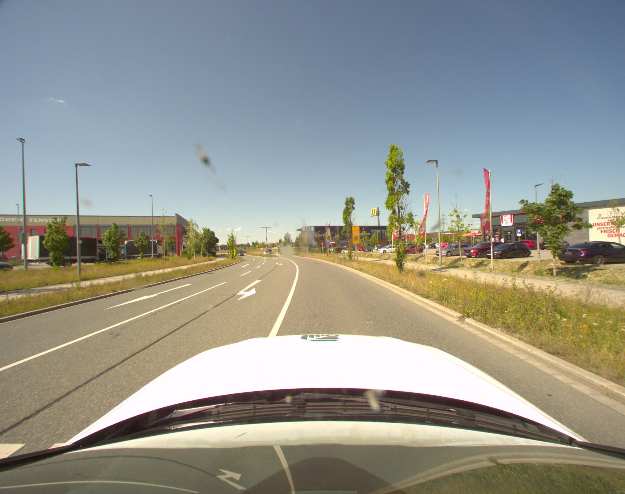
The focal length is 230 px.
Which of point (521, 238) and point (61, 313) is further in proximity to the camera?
point (521, 238)

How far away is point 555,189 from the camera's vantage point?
39.5 ft

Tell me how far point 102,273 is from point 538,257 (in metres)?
36.0

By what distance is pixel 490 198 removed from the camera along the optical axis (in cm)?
1509

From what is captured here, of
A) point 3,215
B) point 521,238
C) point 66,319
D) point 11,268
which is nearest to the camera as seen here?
point 66,319

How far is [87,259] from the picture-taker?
1070 inches

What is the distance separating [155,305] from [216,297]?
1.66 m

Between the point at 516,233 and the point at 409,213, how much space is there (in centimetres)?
4090

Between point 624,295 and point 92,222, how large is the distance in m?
87.3

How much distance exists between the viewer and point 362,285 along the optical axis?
9465 millimetres

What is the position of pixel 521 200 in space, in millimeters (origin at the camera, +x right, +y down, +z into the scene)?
(11478, -2527, 13141)

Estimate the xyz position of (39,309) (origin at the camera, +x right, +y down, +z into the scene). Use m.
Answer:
(-8.32, 1.88, 7.00)

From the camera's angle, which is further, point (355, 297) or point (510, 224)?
point (510, 224)

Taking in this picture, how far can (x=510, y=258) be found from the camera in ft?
74.1

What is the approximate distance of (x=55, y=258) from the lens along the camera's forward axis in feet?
68.4

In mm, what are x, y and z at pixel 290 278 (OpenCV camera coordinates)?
(-1348, 1681, 12159)

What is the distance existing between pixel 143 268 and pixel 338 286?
2075 cm

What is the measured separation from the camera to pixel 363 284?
9929 mm

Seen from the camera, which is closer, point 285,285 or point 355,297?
point 355,297

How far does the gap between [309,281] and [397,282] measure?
4.01 meters

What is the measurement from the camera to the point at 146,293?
9.75 meters

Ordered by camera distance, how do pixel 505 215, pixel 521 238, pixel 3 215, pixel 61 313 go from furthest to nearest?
pixel 3 215, pixel 505 215, pixel 521 238, pixel 61 313

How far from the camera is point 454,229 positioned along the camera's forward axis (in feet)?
65.9
